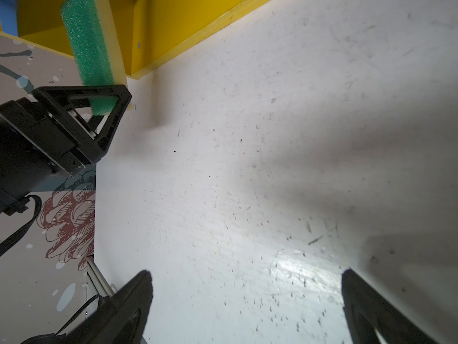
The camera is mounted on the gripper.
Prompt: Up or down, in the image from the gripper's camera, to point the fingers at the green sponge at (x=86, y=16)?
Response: up

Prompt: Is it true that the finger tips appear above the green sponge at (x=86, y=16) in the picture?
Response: no

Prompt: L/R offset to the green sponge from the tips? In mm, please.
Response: left 168

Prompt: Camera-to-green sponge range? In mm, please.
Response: 199

